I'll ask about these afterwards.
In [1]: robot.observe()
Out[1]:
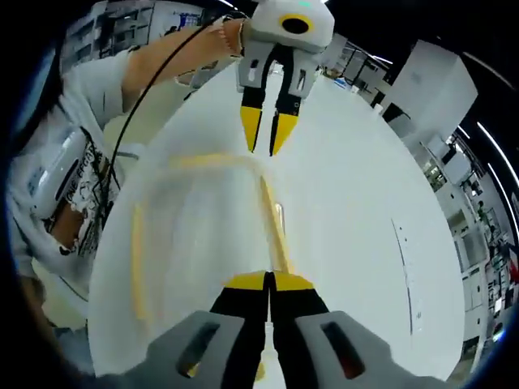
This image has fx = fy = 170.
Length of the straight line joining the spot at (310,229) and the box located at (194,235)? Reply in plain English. The direct distance between the spot at (310,229) and the box located at (194,235) works out to 17.5 cm.
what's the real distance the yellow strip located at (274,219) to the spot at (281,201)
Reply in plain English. Between the yellow strip located at (274,219) and the spot at (281,201), the distance is 3.9 cm.
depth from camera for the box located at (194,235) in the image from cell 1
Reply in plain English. The box located at (194,235) in the image from cell 1 has a depth from the camera of 21.0 cm.
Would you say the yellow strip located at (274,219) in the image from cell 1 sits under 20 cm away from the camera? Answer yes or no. no
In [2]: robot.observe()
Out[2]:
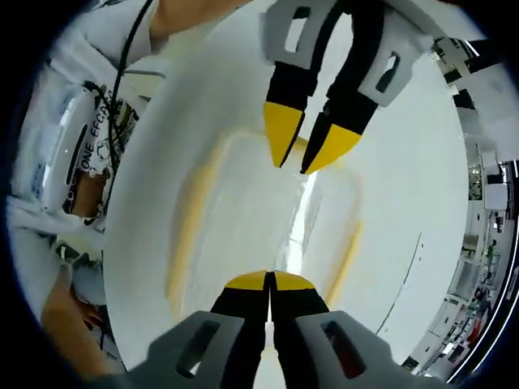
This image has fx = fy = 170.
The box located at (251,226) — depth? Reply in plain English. Relative to the camera, the box located at (251,226) sits at a depth of 19.2 cm.
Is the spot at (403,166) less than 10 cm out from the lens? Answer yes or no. no
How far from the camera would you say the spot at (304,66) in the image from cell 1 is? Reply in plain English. The range from the camera to the spot at (304,66) in the image from cell 1 is 13.9 cm.
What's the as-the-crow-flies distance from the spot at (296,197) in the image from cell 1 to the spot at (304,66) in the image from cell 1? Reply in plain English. The real-world distance between the spot at (296,197) in the image from cell 1 and the spot at (304,66) in the image from cell 1 is approximately 21.1 cm.
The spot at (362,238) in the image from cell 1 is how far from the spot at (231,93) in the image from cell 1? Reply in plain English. The Euclidean distance from the spot at (231,93) in the image from cell 1 to the spot at (362,238) in the image from cell 1 measures 55.9 cm.
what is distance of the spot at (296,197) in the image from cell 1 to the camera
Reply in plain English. Along the camera's viewing axis, the spot at (296,197) in the image from cell 1 is 29.9 cm out.
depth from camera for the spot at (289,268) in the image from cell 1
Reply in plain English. Seen from the camera, the spot at (289,268) in the image from cell 1 lies at a depth of 21.9 cm.
